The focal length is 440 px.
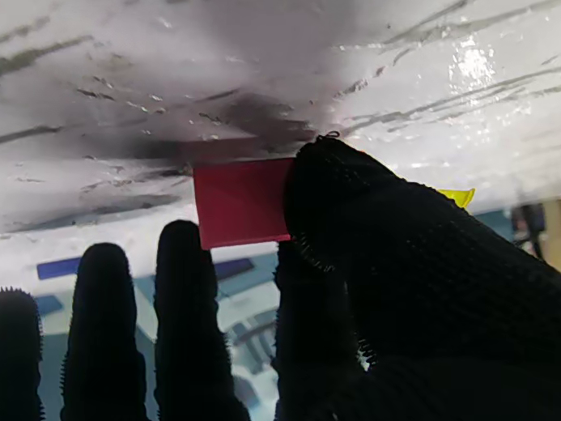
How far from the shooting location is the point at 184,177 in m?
0.114

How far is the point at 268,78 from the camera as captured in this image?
2.67 inches

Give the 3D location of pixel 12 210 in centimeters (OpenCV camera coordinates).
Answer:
(-6.8, 0.0, 10.5)

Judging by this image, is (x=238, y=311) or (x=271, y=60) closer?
(x=271, y=60)

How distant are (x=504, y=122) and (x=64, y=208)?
0.421 feet

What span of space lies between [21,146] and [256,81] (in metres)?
0.039

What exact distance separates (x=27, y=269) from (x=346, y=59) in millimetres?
204

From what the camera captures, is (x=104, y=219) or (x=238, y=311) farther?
(x=238, y=311)

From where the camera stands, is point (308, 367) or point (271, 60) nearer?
point (271, 60)

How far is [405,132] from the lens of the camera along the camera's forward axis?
12.2 cm

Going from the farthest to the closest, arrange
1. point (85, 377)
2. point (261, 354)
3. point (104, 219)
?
point (261, 354)
point (104, 219)
point (85, 377)

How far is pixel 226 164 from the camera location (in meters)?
0.103

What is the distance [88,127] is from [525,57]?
0.255ft

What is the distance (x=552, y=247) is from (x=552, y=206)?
11.4 cm

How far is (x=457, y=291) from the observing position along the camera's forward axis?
6.3 centimetres

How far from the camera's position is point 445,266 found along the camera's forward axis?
0.218 feet

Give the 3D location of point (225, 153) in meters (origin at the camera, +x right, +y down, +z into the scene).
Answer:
(-0.013, -0.013, 0.101)

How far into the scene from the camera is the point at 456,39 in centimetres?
7.2

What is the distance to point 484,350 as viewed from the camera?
0.058 metres

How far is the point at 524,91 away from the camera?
0.364 feet

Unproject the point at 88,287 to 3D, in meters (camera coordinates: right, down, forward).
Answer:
(-0.054, 0.022, 0.119)

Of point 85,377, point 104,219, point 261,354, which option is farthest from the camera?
point 261,354

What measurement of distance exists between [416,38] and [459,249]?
0.031 meters
